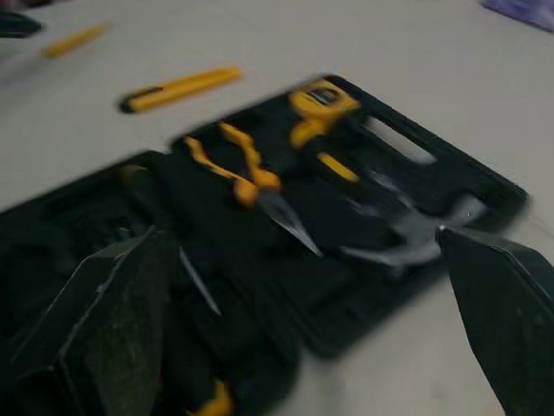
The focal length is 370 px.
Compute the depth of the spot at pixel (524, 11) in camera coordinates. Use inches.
That's 18.1 inches.
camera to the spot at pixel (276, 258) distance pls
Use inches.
Estimated at 9.6 inches.
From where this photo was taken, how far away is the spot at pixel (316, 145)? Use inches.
The depth is 12.0 inches.
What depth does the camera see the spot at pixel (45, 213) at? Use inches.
11.6 inches.
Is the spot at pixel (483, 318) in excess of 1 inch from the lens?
Yes
